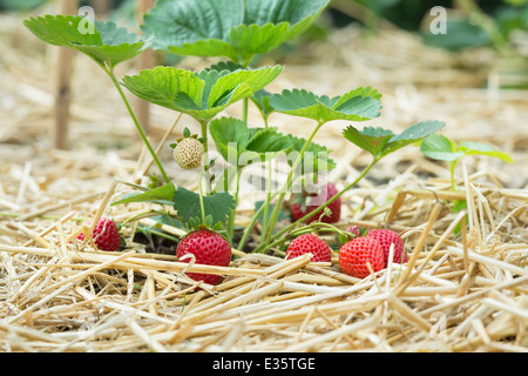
Input: What's the end-to-end length of the green strawberry leaf @ (198, 88)?
[A] 128 mm
[B] 87 mm
Output: [B] 87 mm
Input: What is the real-world size of the green stem @ (286, 188) at its longest?
[A] 92 mm
[B] 130 mm
[C] 184 mm
Output: [A] 92 mm
Input: Planning a pinch grasp: is the red strawberry @ (205, 253) narrower than the 10 mm finger gap?
[A] No
[B] Yes
Output: [A] No
Input: Ignore everything else; how wide is the unripe white strawberry @ (189, 153)?
[A] 19 mm
[B] 39 mm
Output: [A] 19 mm
